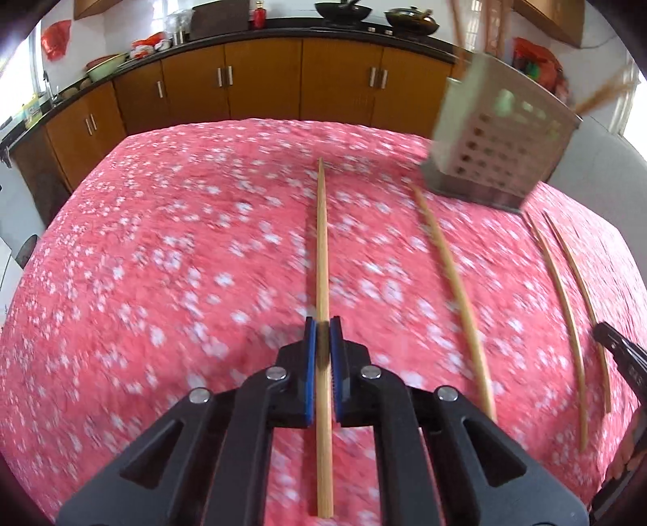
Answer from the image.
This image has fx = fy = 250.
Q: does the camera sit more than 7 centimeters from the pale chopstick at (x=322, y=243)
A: yes
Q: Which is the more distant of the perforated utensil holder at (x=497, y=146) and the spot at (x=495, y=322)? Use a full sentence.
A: Measured from the camera, the farther of the perforated utensil holder at (x=497, y=146) and the spot at (x=495, y=322) is the perforated utensil holder at (x=497, y=146).
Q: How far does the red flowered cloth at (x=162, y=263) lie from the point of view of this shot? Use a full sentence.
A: Along the camera's viewing axis, the red flowered cloth at (x=162, y=263) is 14.4 centimeters out.
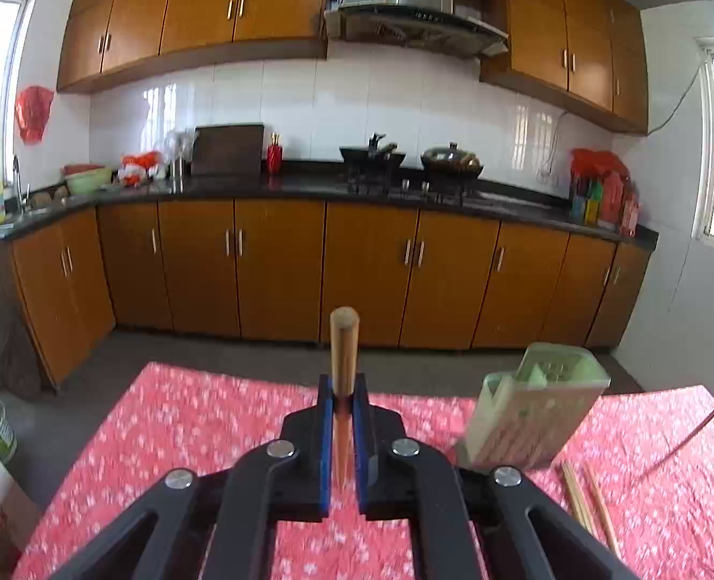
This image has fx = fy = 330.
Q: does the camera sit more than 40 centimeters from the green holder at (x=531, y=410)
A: no
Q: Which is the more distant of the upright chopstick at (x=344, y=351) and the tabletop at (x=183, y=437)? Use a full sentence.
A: Measured from the camera, the farther of the upright chopstick at (x=344, y=351) and the tabletop at (x=183, y=437) is the tabletop.
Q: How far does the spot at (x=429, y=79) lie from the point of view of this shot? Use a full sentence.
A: Along the camera's viewing axis, the spot at (x=429, y=79) is 154.8 centimeters out.
